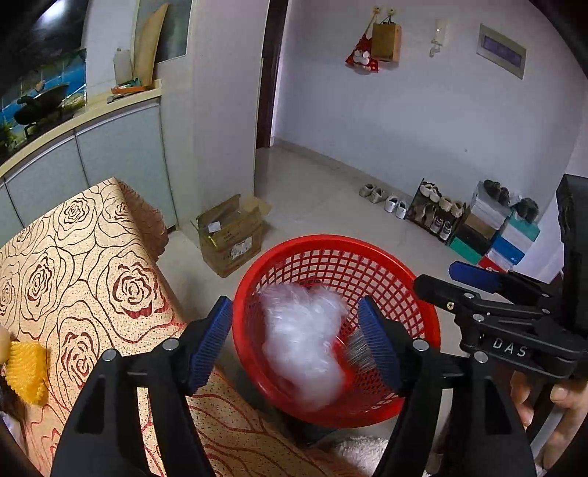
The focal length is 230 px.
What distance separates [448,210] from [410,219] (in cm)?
31.8

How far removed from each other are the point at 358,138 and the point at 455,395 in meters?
1.948

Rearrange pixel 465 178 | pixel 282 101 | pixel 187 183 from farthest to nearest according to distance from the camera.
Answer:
pixel 282 101 → pixel 465 178 → pixel 187 183

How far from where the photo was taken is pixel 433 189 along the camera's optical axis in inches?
54.32

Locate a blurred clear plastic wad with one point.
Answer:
[305,341]

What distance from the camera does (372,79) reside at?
1.318 m

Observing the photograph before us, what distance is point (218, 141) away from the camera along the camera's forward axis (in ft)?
2.521

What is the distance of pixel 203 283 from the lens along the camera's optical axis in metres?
0.968

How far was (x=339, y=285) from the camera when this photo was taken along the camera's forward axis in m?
0.298

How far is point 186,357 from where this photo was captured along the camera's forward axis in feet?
0.224

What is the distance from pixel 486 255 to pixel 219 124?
1.758 meters

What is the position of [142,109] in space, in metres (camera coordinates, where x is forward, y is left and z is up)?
(0.633, 0.606, 0.538)

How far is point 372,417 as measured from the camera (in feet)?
0.410

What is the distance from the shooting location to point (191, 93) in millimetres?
555

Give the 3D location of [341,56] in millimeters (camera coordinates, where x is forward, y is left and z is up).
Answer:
(1326, -384, 1506)

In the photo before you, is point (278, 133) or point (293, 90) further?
point (278, 133)

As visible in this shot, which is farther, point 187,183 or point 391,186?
point 391,186

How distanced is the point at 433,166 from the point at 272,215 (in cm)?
125.9
